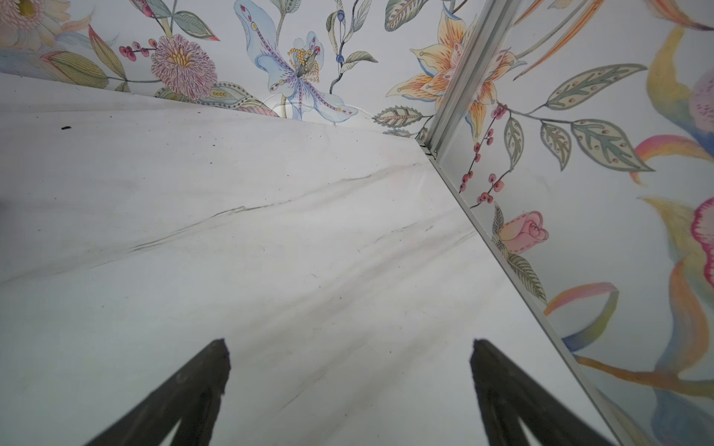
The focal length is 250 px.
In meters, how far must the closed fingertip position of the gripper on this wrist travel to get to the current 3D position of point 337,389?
0.094

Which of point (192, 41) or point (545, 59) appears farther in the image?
point (192, 41)

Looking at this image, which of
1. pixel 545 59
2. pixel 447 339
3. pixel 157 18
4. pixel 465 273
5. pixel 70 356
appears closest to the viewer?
pixel 70 356

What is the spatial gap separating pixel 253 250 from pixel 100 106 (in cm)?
30.2

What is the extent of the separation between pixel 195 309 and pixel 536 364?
0.278 meters

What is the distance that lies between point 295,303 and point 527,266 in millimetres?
320

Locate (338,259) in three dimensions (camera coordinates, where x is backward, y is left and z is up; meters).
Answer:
(-0.240, 0.009, -0.044)

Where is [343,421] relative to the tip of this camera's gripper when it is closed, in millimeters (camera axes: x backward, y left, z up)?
(-60, 2, -72)

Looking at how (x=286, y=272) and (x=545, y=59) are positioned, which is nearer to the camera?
(x=286, y=272)

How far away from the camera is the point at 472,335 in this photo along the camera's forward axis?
21.7 cm

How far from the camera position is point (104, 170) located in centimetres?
25.0

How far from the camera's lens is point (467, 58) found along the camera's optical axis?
43.6cm

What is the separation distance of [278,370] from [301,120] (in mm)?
401

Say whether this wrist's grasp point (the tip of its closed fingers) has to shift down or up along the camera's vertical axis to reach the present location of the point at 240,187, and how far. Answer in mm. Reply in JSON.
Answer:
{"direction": "up", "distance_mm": 76}

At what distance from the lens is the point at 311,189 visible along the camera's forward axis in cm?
30.5

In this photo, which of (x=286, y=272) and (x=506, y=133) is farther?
(x=506, y=133)

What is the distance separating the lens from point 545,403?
6.3 cm

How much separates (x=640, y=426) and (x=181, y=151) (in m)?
0.536

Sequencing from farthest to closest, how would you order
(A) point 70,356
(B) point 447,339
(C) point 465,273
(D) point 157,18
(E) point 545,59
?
(D) point 157,18
(E) point 545,59
(C) point 465,273
(B) point 447,339
(A) point 70,356

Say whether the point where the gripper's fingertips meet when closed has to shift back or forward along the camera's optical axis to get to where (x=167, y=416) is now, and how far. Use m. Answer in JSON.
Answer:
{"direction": "back", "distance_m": 0.029}

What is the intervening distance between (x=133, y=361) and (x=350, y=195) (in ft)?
0.773

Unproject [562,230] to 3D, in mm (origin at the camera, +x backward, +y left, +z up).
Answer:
(-301, -260, -23)

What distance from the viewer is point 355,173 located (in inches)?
13.87

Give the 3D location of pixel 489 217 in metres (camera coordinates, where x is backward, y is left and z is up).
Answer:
(-0.407, -0.232, -0.011)

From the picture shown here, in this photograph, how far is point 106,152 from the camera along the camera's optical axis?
269 millimetres

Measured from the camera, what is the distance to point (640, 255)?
0.236 metres

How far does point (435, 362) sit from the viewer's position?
19.3cm
